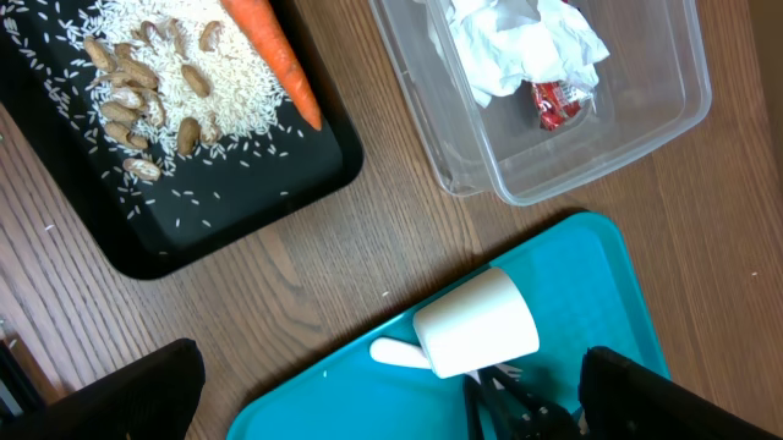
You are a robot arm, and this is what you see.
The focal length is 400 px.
From the camera's view, the space between the carrot and the white cup lies on which side of the carrot, left or right?
A) left
B) right
B)
Which side should I shove the carrot from, right or left, so it slides out of the frame across the closer side edge?
A) left
B) right
B)
